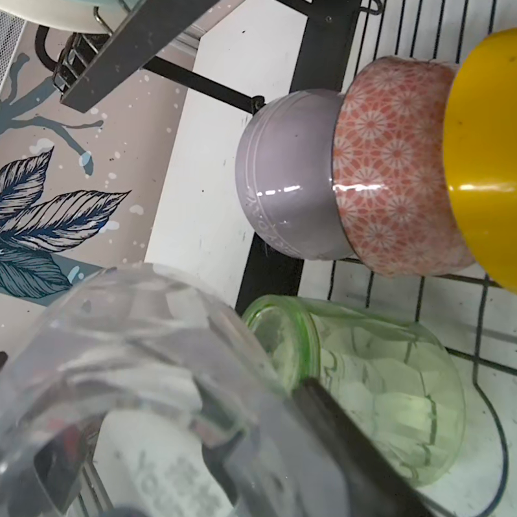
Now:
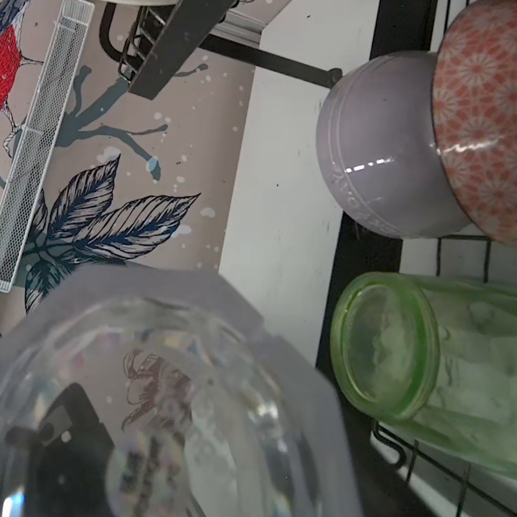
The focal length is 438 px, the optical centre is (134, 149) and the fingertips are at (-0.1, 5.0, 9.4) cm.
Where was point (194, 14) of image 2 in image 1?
[124, 52]
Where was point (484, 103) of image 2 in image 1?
[374, 156]
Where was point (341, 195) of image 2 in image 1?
[253, 217]
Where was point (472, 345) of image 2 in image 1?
[348, 366]
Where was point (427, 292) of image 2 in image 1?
[314, 317]
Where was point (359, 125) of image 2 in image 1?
[273, 155]
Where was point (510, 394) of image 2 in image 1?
[375, 410]
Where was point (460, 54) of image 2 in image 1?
[359, 108]
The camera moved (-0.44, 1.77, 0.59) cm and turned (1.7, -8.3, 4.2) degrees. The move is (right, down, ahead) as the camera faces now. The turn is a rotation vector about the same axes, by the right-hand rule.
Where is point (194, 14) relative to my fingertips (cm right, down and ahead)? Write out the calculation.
Same point in image 1: (124, 52)
Lens distortion: small
Corrected for the turn = (124, 52) rotated by (-1.7, 8.3, -4.2) degrees = (181, 64)
Parallax in y = 64 - 14 = 50 px
Pixels from centre = 64 - 149 = -85 px
Depth = (focal length · move down - pixels from centre · move ahead) / parallax = (438 · 1.77 - (-85) · 0.59) / 50 = (775.26 - (-50.15)) / 50 = 825.41 / 50 = 16.5 cm
Right of the camera ≈ 2.3 cm
Down from the camera ≈ -4.8 cm
From the fingertips = (right, down, depth) - fingertips = (2.3, -4.8, 16.5) - (-0.1, 5.0, 9.4) = (2.4, -9.8, 7.1) cm
Between the fingers? no
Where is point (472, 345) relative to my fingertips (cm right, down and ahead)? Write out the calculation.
Same point in image 1: (348, 366)
Lens distortion: small, but non-square pixels can throw off triangulation
Estimated depth ≈ 18.4 cm
Right of the camera ≈ 14.3 cm
Down from the camera ≈ 7.8 cm
From the fingertips = (right, down, depth) - fingertips = (14.3, 7.8, 18.4) - (-0.1, 5.0, 9.4) = (14.4, 2.8, 9.0) cm
Between the fingers? no
